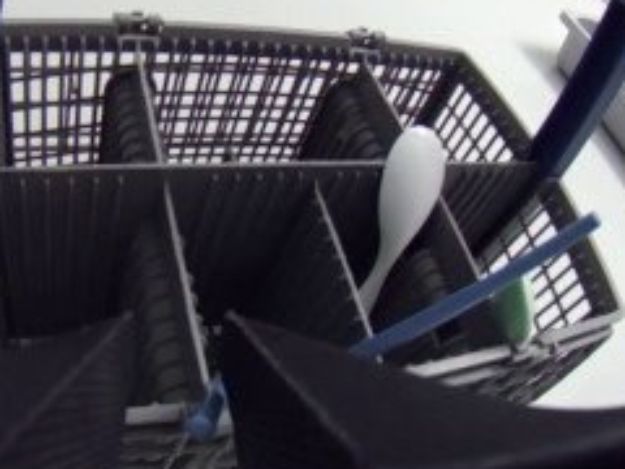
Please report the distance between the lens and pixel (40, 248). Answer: 17.4 centimeters
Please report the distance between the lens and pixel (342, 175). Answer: 19.4 centimeters
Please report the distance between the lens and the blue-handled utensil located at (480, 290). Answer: 13.7 centimeters
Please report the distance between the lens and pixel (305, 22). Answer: 46.5 centimeters
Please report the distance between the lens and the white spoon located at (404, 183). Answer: 20.0 centimeters
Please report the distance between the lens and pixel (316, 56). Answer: 24.1 centimeters
